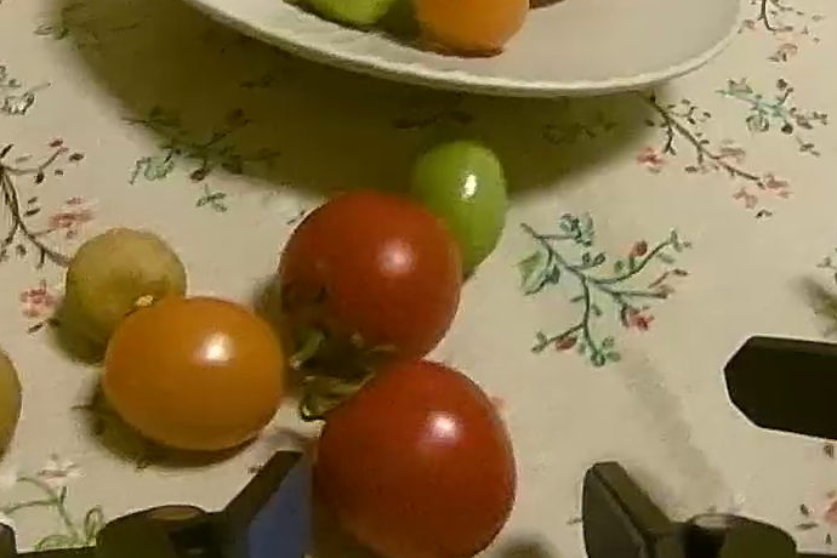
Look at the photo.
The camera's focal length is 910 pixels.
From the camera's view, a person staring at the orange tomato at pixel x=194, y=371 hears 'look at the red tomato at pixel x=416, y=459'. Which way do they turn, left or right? Right
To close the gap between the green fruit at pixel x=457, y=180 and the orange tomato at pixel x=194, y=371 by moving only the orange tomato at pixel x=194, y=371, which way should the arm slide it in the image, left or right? Right
